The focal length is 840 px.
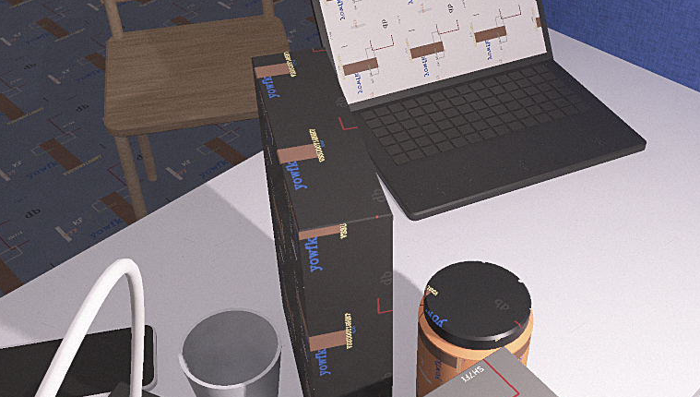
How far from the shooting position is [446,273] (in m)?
0.659

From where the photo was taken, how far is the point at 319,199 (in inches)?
19.78

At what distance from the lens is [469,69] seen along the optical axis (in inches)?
42.44

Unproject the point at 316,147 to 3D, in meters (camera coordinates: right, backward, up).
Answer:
(-0.021, -0.542, 0.033)

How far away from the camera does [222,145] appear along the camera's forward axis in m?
2.502

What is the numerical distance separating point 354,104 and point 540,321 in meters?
0.382

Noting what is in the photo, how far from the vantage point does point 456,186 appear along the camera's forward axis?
0.922 meters

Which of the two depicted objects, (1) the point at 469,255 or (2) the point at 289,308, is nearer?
(2) the point at 289,308

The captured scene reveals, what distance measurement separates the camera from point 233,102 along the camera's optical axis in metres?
1.855

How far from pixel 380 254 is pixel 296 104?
0.133 metres

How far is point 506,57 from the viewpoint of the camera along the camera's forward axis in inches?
43.01

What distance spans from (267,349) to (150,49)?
4.889 feet

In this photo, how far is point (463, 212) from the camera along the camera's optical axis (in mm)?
906

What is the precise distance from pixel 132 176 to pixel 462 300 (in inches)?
54.67

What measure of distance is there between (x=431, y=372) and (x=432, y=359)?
16 millimetres

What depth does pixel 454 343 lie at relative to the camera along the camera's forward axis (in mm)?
621

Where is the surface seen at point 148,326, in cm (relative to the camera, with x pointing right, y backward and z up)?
(-19.0, -78.8, -12.0)

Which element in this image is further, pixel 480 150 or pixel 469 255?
pixel 480 150

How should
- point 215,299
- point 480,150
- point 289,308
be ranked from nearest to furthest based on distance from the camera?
point 289,308 < point 215,299 < point 480,150

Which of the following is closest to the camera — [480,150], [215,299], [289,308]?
[289,308]

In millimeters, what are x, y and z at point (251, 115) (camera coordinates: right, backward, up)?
(-217, -1844, 182)

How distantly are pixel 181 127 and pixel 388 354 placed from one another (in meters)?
1.340
